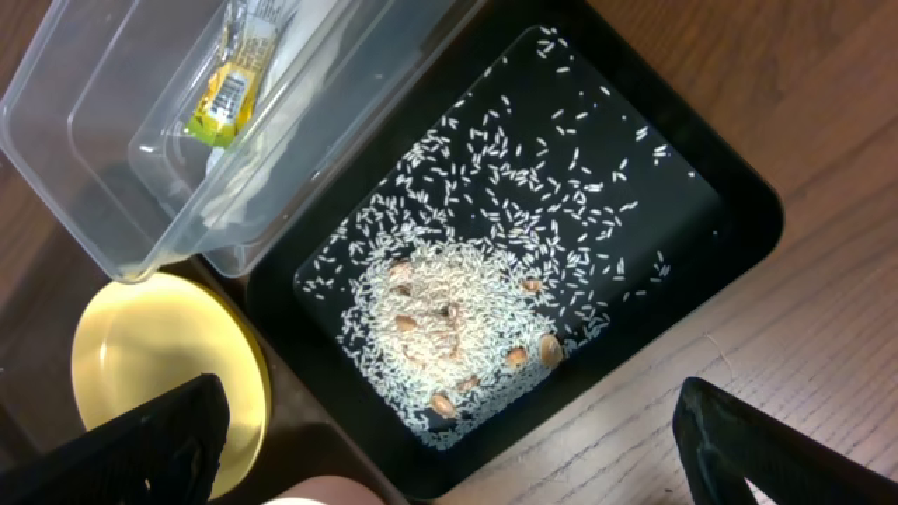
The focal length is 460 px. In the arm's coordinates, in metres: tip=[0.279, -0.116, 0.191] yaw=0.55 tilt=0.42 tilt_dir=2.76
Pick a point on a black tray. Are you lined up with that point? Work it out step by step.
Black tray: at (727, 237)
Going straight down, the gripper lands at: (527, 277)
Offset right in the image ~ 0.110 m
Offset up in the image ~ 0.028 m
Image right, in the arm's axes = (cos(yaw), sin(yaw)) = (cos(0.55), sin(0.55)) = (0.853, 0.523)
Image up, in the arm's axes = (-sin(yaw), cos(yaw)) = (-0.523, 0.853)
Move = offset right * image right + offset up * image up = 0.110 * (0.853, 0.523) + 0.028 * (-0.523, 0.853) = (0.079, 0.081) m
Goal = tip + move = (0.279, -0.116) + (0.079, 0.081) = (0.358, -0.035) m
Length of the move = sqrt(0.079**2 + 0.081**2) = 0.113 m
Lined up (within 0.02 m)? 0.113 >= 0.02, so no
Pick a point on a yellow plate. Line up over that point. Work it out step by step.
Yellow plate: at (160, 334)
Going straight down, the gripper lands at: (527, 277)
Offset right in the image ~ -0.291 m
Offset up in the image ~ -0.059 m
Image right, in the arm's axes = (cos(yaw), sin(yaw)) = (cos(0.55), sin(0.55)) = (0.853, 0.523)
Image up, in the arm's axes = (-sin(yaw), cos(yaw)) = (-0.523, 0.853)
Move = offset right * image right + offset up * image up = -0.291 * (0.853, 0.523) + (-0.059) * (-0.523, 0.853) = (-0.217, -0.203) m
Goal = tip + move = (0.279, -0.116) + (-0.217, -0.203) = (0.062, -0.319) m
Length of the move = sqrt((-0.217)**2 + (-0.203)**2) = 0.297 m
Lined up before moving (within 0.02 m)? 0.297 >= 0.02, so no
